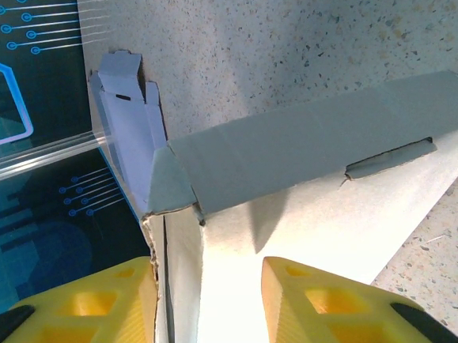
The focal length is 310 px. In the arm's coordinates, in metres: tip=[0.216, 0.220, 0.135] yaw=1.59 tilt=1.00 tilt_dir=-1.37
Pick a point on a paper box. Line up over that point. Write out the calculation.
Paper box: pixel (325, 183)
Spot straight below the gripper: (210, 273)
Error right in the image ≈ 0.008 m
Error up in the image ≈ 0.026 m
Image right, in the arm's axes = (cos(yaw), sin(yaw)) = (cos(1.59), sin(1.59)) = (-0.019, 1.000)
Image up, in the arm's axes = (-sin(yaw), cos(yaw)) = (-1.000, -0.019)
Move = error right × image right + error up × image up = 0.008 × (-0.019, 1.000) + 0.026 × (-1.000, -0.019) = (-0.026, 0.008) m
New position = tip + move = (0.216, 0.220) + (-0.026, 0.008) = (0.190, 0.228) m
Length of the move = √((-0.026)² + 0.008²) = 0.027 m
Lined up before the move (within 0.02 m)? 0.027 ≥ 0.02, so no
